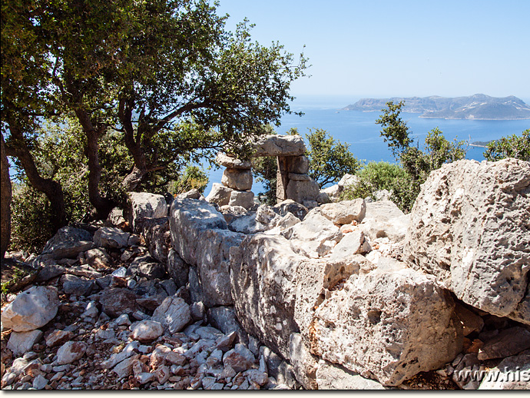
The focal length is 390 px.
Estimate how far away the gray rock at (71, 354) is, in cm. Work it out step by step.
Edges: (56, 352), (85, 352)
Actual span ≈ 34.4 cm
Span in pixels = 85 − 56 = 29 px
Distance from the camera = focal length × actual span / span in pixels = 390 × 34.4 / 29 = 462.6 cm
